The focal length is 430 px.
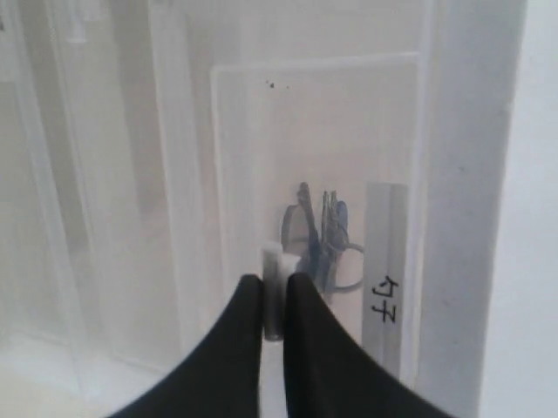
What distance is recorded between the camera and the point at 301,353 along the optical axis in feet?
0.257

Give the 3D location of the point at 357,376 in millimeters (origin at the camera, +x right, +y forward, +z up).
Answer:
(13, 71, -31)

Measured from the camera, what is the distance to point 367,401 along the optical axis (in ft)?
0.209

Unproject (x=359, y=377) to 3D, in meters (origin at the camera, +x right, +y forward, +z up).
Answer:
(0.013, 0.071, -0.031)

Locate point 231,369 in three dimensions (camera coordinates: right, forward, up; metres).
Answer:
(-0.008, 0.072, -0.030)

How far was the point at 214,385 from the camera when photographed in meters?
0.067

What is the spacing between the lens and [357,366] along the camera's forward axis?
7.5 centimetres

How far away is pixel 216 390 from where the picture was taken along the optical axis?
0.214ft

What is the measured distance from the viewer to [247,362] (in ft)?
0.248

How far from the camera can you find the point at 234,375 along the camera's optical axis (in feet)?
0.231

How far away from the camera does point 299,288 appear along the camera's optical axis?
0.348 ft

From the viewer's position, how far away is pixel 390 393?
6.6cm
